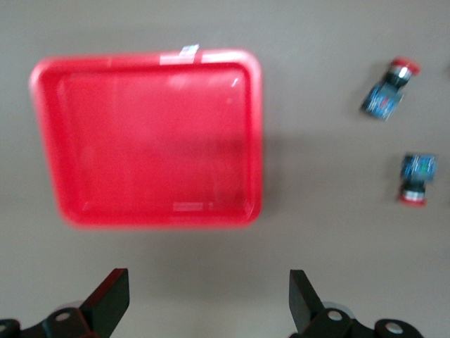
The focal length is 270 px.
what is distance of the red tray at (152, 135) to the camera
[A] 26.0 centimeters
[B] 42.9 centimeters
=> B
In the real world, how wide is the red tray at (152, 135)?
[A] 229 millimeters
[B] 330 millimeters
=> B
